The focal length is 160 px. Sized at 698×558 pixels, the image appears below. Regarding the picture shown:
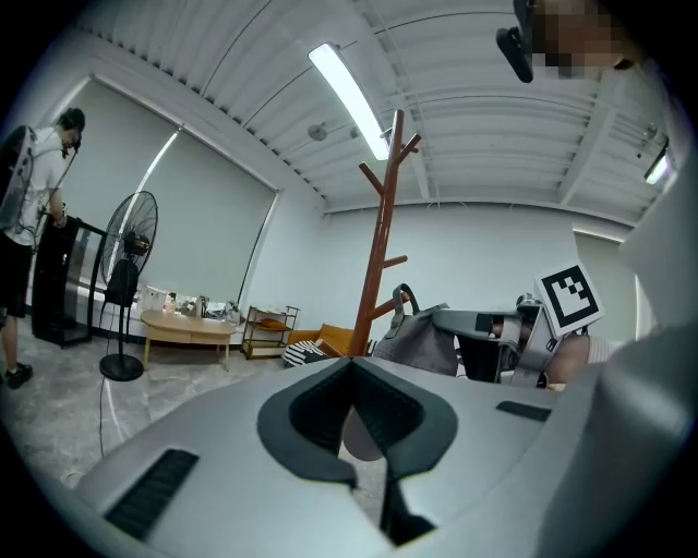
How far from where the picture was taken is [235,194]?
1.865m

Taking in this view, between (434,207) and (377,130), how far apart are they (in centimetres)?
144.2

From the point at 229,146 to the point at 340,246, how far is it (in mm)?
2224

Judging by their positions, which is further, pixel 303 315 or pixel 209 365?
pixel 303 315

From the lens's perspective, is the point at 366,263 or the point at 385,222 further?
the point at 366,263

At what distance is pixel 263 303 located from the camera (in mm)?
2258

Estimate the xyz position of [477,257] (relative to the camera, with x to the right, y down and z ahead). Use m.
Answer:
(1.530, -0.252, 1.687)

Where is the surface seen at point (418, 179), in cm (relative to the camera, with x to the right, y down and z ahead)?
(83.4, -121.7, 174.8)

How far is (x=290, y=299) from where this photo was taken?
266.7cm

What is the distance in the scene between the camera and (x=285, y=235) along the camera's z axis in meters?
2.456

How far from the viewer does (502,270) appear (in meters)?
1.494

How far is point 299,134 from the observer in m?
1.619

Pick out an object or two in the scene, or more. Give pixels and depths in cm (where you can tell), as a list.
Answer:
- person (31, 217)
- bag (420, 340)
- stand (380, 256): 34.5 cm

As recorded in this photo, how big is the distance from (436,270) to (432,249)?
30.7cm

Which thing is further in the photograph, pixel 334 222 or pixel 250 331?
pixel 334 222

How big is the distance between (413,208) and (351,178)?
3.448 ft

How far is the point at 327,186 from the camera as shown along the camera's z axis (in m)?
2.604

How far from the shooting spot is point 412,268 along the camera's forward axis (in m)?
2.076
